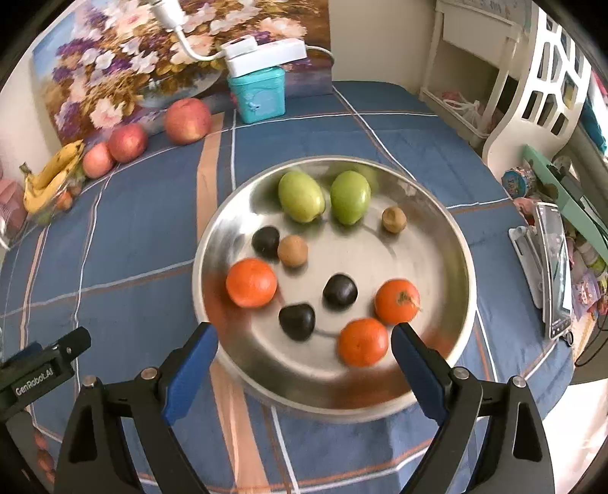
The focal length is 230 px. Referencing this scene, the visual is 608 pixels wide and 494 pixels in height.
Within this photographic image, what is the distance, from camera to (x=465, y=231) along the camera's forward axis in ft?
0.698

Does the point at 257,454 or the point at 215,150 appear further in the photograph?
the point at 215,150

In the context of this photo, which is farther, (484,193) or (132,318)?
(484,193)

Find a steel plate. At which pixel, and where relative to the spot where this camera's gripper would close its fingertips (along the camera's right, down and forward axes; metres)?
(429, 258), offset (0.118, -0.039, 0.066)

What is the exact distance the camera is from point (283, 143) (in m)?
0.273

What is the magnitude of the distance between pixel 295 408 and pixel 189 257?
16.5 centimetres

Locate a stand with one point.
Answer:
[528, 267]

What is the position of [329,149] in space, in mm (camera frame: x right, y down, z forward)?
(33, -138, 267)

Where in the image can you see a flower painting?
(114, 68)

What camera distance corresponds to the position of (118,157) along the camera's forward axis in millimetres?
277

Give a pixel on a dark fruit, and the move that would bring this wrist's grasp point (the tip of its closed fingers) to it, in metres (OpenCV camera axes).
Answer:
(296,321), offset (-0.005, 0.006, 0.031)

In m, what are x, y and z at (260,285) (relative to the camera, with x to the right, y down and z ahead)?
(-0.030, 0.018, 0.165)

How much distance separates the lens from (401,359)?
9.2 cm

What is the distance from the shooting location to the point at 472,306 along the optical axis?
145 mm

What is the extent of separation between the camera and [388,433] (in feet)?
0.436

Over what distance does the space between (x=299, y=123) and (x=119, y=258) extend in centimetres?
30.3

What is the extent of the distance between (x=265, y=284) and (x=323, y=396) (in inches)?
3.53

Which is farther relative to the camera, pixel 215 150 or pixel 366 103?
pixel 366 103

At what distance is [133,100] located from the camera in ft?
0.857

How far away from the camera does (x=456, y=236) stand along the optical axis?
17.5 cm

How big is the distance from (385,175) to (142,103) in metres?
0.428
